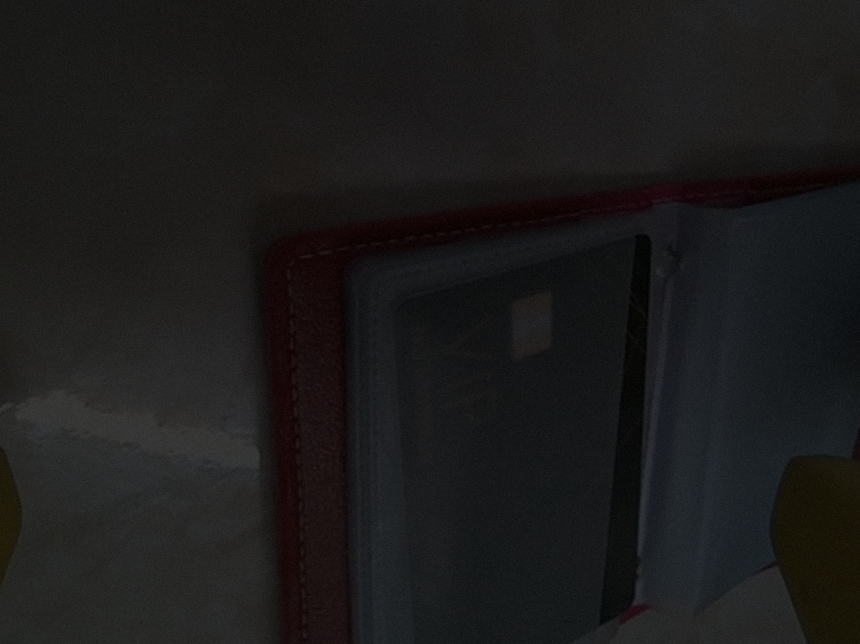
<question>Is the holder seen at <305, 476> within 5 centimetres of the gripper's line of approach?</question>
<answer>Yes</answer>
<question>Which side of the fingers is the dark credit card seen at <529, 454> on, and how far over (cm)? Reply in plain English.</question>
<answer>From here, 2.4 centimetres right.</answer>
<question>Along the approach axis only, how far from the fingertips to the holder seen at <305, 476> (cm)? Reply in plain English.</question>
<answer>2.7 centimetres.</answer>
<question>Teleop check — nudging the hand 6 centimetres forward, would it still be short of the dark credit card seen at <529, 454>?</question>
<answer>No</answer>
